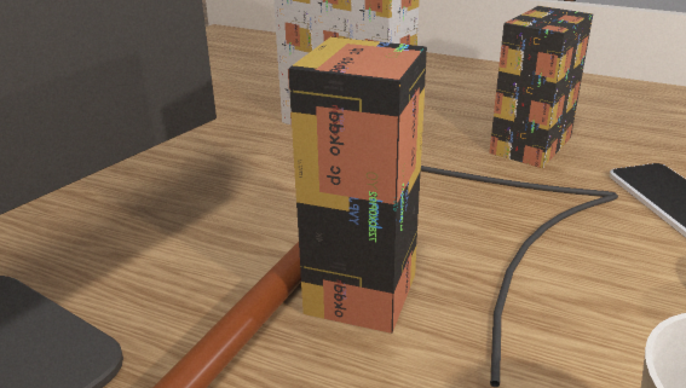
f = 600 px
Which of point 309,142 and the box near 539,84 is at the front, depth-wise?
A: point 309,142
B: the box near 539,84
A
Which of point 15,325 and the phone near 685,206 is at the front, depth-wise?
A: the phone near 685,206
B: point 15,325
B
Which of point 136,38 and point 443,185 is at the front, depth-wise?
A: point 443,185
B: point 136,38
B
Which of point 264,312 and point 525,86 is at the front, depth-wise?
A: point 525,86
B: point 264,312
B
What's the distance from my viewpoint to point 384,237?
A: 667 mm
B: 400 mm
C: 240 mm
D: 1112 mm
B
